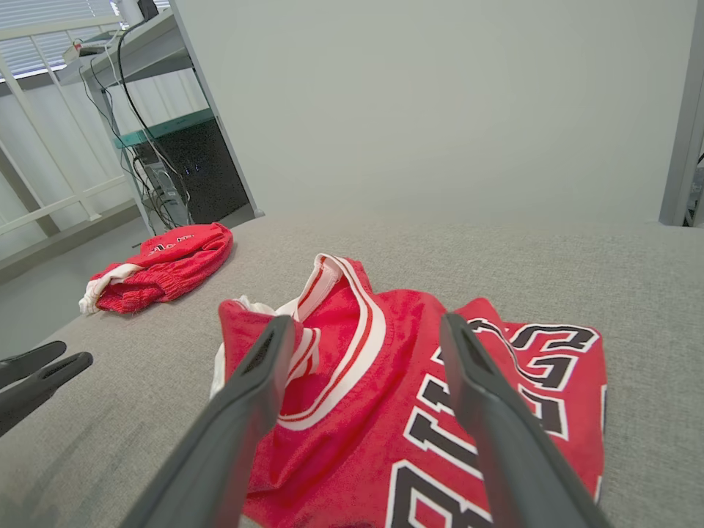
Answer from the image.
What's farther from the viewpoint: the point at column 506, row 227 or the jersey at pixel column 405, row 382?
The point at column 506, row 227

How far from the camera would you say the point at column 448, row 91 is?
64.4 cm

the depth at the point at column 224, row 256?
46.2 cm

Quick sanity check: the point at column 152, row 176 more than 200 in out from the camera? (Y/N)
N

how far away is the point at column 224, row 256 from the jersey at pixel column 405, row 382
35.8 cm

